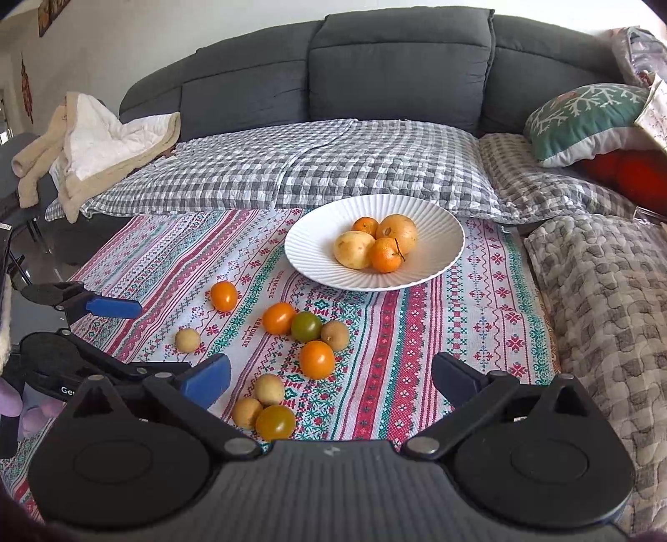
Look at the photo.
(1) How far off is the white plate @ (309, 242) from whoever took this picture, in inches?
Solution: Roughly 15.2in.
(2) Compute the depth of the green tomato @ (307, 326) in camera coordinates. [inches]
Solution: 11.4in or so.
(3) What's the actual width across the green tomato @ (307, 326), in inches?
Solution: 1.1in
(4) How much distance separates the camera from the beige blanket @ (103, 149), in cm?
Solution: Looks like 95.4cm.
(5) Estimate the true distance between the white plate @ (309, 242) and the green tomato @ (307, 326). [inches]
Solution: It's about 5.3in.
